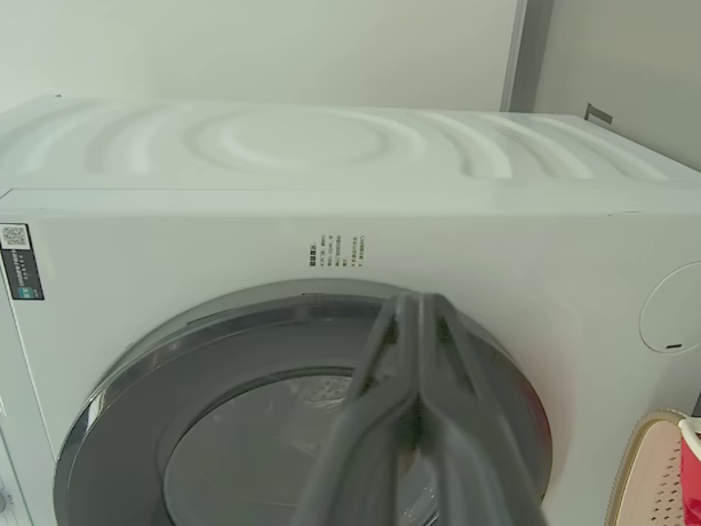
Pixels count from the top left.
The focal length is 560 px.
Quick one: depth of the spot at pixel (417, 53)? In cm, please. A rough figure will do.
Roughly 91 cm
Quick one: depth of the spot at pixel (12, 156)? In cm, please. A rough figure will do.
Roughly 47 cm
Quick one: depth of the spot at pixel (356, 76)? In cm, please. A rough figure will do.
Roughly 92 cm
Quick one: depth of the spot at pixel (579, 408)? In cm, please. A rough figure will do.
Roughly 50 cm
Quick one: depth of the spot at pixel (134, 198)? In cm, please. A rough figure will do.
Roughly 39 cm
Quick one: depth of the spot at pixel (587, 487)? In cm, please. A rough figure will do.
Roughly 56 cm
